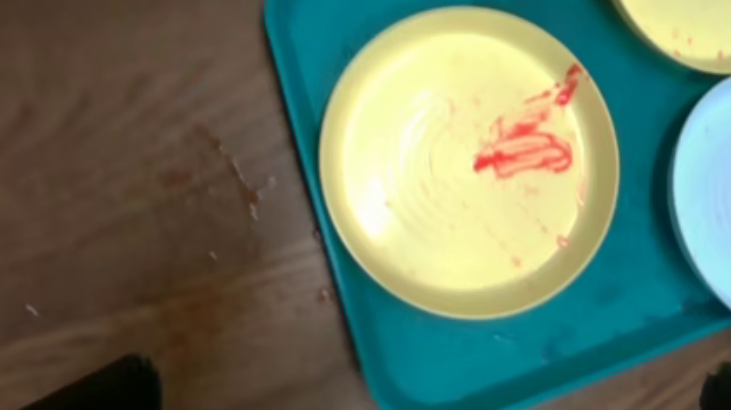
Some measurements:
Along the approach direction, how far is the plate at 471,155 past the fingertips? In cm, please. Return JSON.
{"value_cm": 25.6}
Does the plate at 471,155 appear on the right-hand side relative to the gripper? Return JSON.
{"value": true}
